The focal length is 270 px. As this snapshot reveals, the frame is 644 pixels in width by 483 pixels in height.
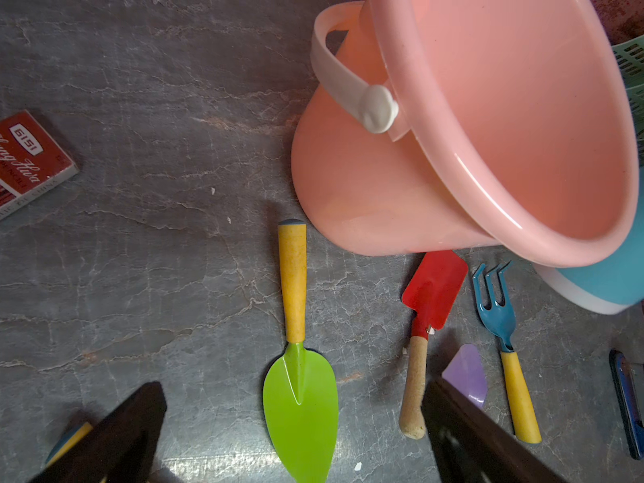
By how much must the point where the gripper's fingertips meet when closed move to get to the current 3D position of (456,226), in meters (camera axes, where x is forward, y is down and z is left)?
(0.070, -0.058, -0.086)

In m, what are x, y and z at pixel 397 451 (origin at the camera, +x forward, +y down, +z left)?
(0.292, 0.204, -0.077)

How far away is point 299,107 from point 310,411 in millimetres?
291

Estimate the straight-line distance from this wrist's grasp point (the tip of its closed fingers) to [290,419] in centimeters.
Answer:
17.4

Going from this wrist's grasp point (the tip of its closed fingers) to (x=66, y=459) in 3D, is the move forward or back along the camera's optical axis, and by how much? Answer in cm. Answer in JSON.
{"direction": "back", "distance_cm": 3.9}

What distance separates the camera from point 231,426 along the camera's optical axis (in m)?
0.217

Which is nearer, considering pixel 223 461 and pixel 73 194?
pixel 73 194

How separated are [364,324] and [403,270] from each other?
0.082 m

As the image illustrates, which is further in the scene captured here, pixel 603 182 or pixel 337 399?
pixel 337 399

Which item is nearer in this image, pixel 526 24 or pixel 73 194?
pixel 73 194

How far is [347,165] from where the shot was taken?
185mm

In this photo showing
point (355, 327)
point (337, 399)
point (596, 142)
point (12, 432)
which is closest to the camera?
point (12, 432)

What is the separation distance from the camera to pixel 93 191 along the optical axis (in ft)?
0.637

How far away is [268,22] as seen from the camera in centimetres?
30.0

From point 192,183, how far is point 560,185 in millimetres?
280

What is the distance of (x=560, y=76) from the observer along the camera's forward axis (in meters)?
0.215

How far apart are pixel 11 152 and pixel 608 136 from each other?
397 millimetres

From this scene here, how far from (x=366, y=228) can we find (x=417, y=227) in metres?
0.044

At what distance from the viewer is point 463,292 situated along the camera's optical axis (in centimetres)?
38.2

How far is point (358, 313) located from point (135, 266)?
0.704 ft

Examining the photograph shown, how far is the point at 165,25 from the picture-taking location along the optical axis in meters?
0.242

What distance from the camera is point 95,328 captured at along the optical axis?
7.18 inches

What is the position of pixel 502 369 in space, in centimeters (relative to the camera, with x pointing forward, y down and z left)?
(39.4, 16.1, -23.9)

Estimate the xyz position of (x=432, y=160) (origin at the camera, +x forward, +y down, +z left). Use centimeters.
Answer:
(11.6, -3.1, -4.4)

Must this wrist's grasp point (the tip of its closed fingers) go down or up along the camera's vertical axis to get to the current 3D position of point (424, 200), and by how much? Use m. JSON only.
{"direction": "up", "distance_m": 0.072}

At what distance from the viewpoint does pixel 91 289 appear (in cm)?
18.5

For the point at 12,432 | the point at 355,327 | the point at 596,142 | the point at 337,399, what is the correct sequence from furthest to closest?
the point at 355,327 > the point at 337,399 > the point at 596,142 > the point at 12,432
